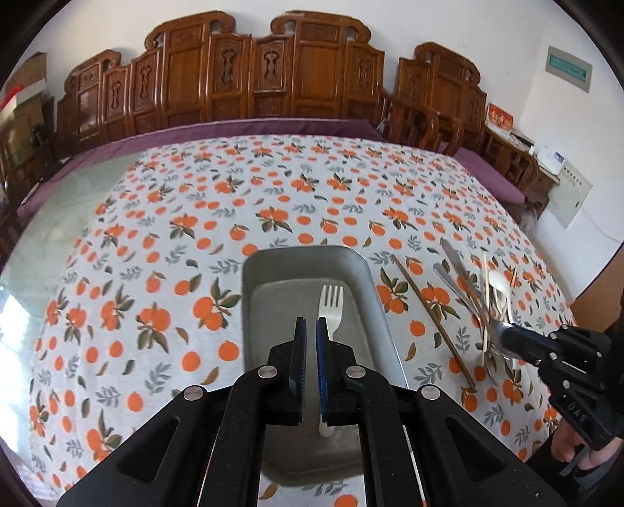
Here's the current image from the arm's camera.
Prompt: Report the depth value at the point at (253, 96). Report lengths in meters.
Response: around 0.973 m

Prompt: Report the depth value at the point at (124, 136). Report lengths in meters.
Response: around 0.914 m

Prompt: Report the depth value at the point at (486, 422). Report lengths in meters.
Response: around 0.173 m

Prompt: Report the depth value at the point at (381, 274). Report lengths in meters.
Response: around 0.302 m

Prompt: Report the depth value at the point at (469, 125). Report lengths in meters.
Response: around 1.129 m

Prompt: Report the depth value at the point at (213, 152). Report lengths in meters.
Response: around 0.495 m

